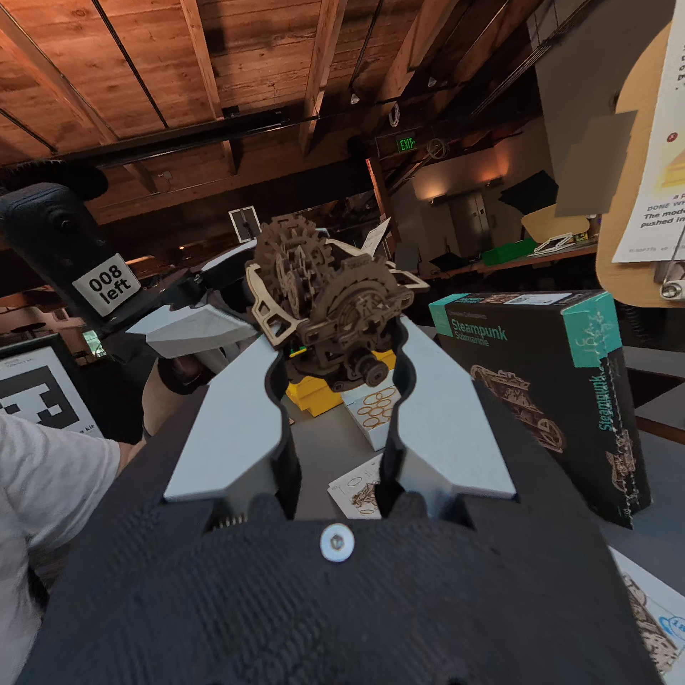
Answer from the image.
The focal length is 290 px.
which is nearer, point (138, 101) or point (490, 69)
Options: point (490, 69) | point (138, 101)
point (138, 101)
which is nearer, point (559, 11) or point (576, 344)
Options: point (576, 344) | point (559, 11)
point (576, 344)
which is nearer, point (16, 281) or point (514, 629)
Options: point (16, 281) | point (514, 629)
point (514, 629)
In this picture, how far from the camera is point (79, 147)?
Options: 0.74 m | 1.58 m | 3.38 m
3.38 m
